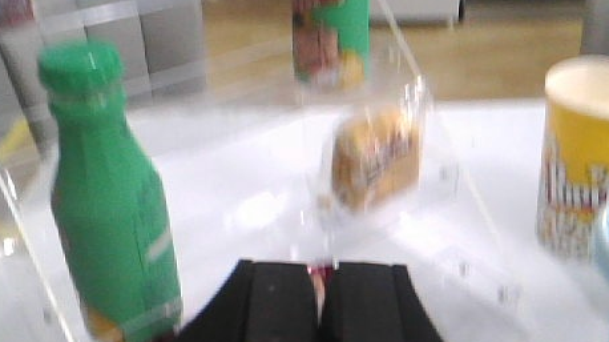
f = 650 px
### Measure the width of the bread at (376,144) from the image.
76mm

